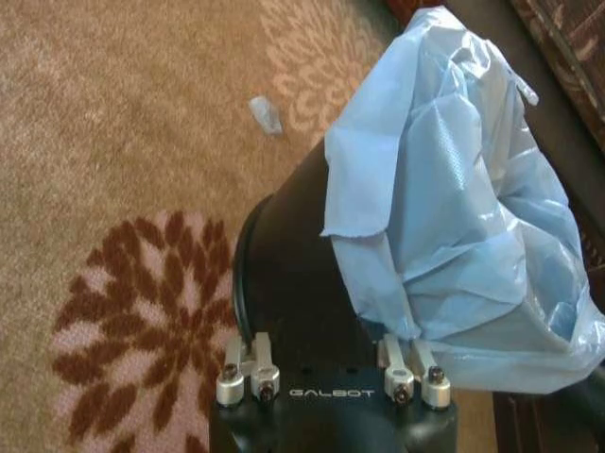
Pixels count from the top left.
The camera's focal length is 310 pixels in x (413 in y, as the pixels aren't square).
From this vantage point, how far off is the point at column 255, row 420, in metres? 0.115
Where in the image do you see the bin, and how far from the camera (in metres)? column 284, row 275, 0.294 m
Can you measure the point at column 45, row 116 to the point at column 10, row 103, in metres? 0.023
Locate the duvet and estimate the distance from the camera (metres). Not in frame
